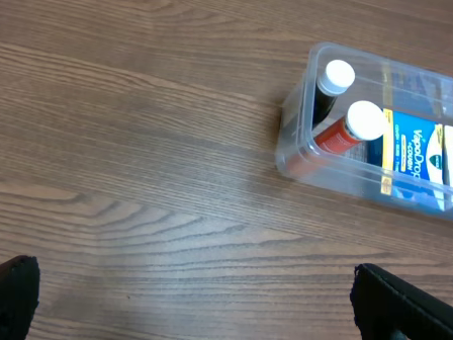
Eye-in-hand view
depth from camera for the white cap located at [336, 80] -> It's 30.7 centimetres away.
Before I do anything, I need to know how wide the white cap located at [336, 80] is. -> Close to 2.7 centimetres.
